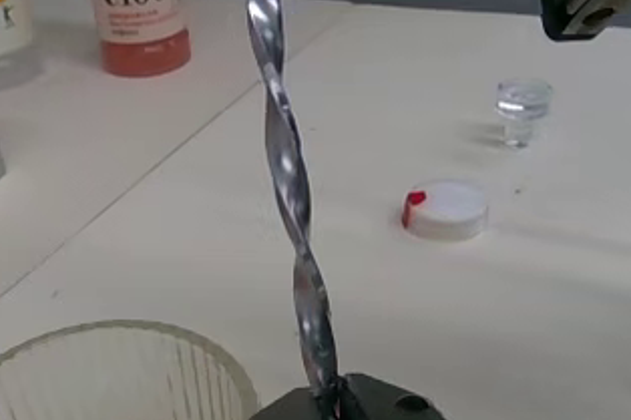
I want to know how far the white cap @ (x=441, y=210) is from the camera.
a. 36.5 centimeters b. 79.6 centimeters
a

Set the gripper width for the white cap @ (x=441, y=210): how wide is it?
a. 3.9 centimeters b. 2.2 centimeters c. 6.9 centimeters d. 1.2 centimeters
a

